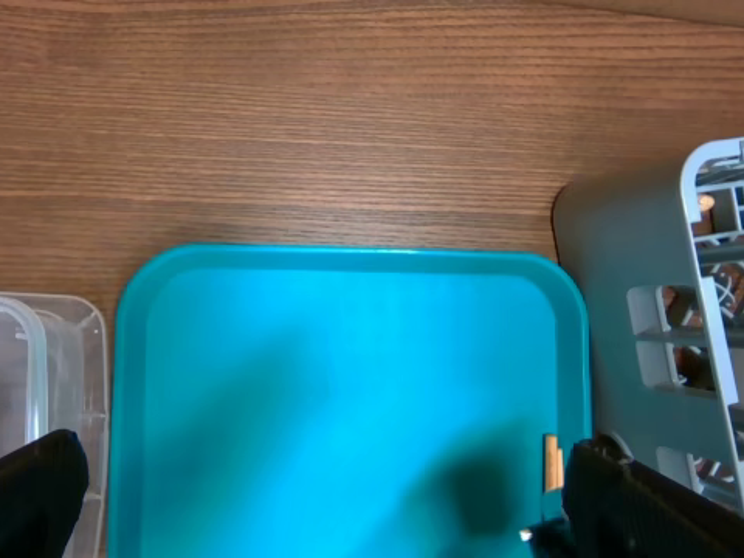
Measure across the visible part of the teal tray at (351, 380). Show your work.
Actual size: about 29.9 cm
Opposite edges: (115, 401), (588, 401)
Size in the image = 588 - 115 = 473 px
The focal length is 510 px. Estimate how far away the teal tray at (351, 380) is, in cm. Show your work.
Depth = focal length * actual size / size in the image = 510 * 29.9 / 473 = 32.2 cm
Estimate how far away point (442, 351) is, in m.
0.334
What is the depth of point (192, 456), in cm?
30.4
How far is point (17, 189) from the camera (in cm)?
30.1
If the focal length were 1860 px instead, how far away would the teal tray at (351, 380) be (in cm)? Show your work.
Depth = focal length * actual size / size in the image = 1860 * 29.9 / 473 = 117.6 cm
